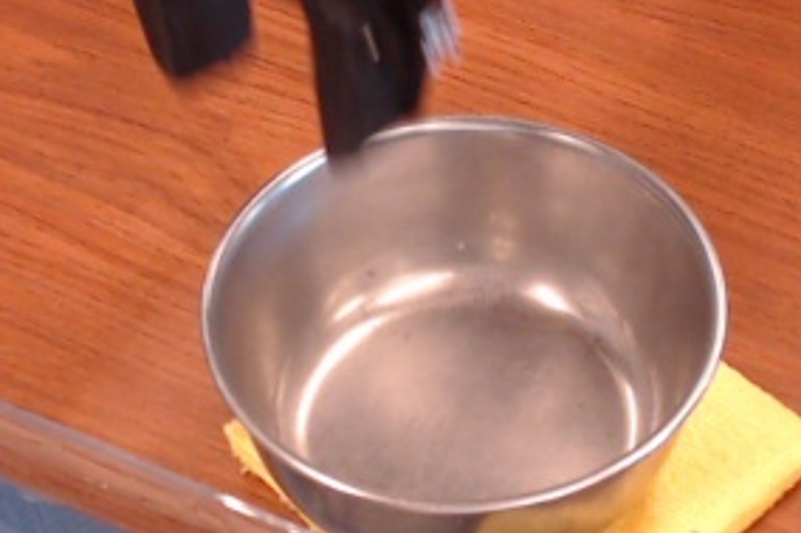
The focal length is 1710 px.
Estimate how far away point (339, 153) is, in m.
0.39
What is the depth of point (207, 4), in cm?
41.5
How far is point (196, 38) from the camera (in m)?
0.42
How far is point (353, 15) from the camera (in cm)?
35.5
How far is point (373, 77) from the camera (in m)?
0.37
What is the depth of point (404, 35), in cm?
36.1
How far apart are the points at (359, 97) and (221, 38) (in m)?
0.07
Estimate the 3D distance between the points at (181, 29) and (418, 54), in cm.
7.9
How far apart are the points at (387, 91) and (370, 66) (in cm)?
2.5
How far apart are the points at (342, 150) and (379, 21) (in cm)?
3.7
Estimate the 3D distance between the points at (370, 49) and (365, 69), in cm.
0.4
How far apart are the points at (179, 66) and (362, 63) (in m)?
0.07
